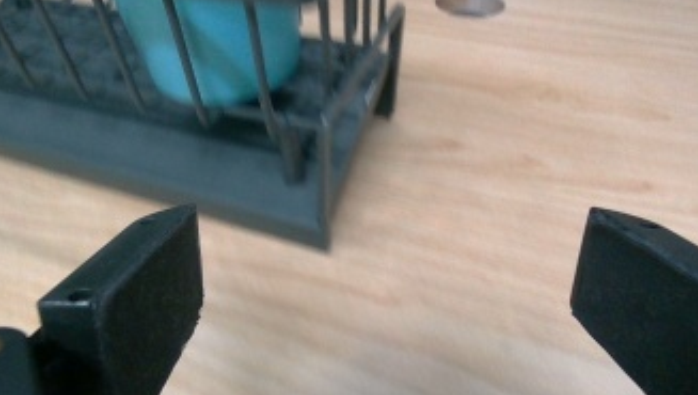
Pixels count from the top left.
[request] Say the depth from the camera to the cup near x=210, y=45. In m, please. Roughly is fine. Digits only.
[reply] 0.16
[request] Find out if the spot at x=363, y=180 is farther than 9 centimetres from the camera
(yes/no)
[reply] yes
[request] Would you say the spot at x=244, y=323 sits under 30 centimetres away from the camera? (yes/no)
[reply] yes
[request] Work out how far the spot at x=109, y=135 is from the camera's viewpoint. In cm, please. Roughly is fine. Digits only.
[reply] 21
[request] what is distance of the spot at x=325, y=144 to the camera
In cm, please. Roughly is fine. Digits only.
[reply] 15
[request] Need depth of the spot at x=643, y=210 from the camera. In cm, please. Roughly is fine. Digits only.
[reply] 20
